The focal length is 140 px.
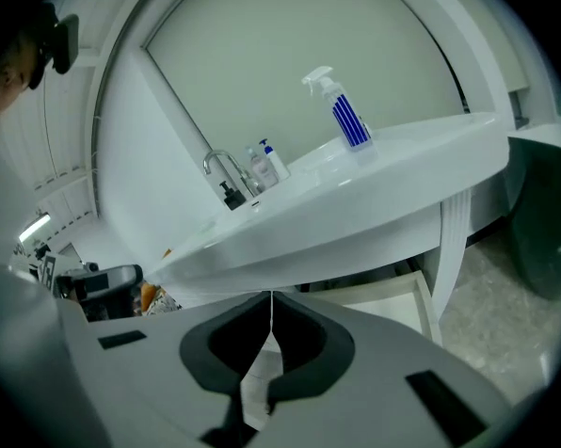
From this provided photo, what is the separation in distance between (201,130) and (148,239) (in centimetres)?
153.6

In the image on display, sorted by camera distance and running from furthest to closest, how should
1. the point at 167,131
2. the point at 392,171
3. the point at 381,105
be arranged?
the point at 167,131
the point at 381,105
the point at 392,171

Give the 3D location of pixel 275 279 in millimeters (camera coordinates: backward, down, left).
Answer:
(-239, 96, 9)

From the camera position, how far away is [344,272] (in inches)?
7.58

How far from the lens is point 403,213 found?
0.096 m

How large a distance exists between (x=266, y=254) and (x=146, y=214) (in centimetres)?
164.7

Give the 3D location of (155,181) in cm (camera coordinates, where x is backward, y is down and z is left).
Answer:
(-83.5, -32.6, 94.6)

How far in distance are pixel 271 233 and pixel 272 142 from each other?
72.2 centimetres

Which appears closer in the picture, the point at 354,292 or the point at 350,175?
the point at 350,175

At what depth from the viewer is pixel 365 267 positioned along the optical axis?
179 mm

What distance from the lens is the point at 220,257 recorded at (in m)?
0.184

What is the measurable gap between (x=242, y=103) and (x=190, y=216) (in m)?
0.808

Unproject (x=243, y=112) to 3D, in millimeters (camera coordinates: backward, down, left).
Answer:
(-645, -616, 199)

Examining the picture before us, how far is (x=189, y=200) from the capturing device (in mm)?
831

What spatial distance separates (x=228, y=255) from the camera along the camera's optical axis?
0.579 feet

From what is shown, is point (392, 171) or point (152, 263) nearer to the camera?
point (392, 171)

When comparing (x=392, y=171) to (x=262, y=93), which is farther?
(x=262, y=93)

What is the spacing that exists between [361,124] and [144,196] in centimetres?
159.9

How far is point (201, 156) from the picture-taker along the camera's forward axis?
29.05 inches

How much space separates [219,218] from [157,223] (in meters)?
0.904

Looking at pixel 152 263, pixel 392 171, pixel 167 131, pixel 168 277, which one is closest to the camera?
pixel 392 171

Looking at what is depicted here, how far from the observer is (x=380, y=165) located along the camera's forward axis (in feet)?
0.296

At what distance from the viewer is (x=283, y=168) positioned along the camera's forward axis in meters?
0.507
